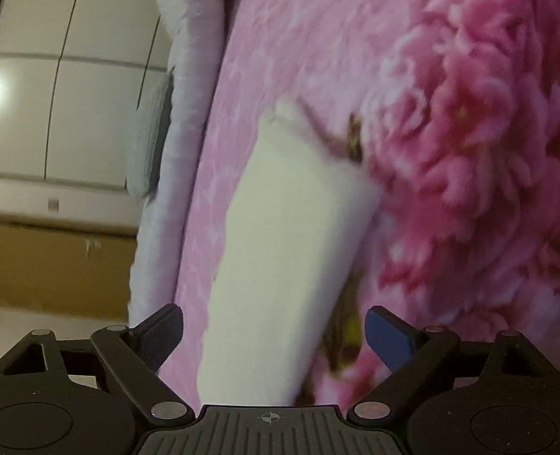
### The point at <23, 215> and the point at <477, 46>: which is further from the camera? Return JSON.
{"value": "point at <23, 215>"}

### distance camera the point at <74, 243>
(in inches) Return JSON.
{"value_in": 85}

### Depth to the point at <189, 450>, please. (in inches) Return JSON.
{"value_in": 2}

